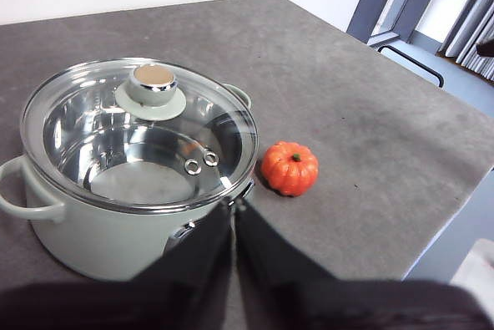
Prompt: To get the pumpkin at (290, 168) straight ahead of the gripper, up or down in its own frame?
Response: down

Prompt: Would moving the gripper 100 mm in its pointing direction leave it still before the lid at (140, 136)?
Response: yep

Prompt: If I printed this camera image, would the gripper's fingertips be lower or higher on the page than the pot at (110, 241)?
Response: higher

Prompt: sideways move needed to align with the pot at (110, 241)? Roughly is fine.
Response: left: 109 mm

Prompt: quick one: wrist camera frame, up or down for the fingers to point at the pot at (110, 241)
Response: down

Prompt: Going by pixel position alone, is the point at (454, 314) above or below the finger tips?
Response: below

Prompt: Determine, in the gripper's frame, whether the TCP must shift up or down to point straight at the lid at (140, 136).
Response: down

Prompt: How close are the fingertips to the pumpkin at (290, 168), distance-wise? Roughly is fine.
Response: 406 mm

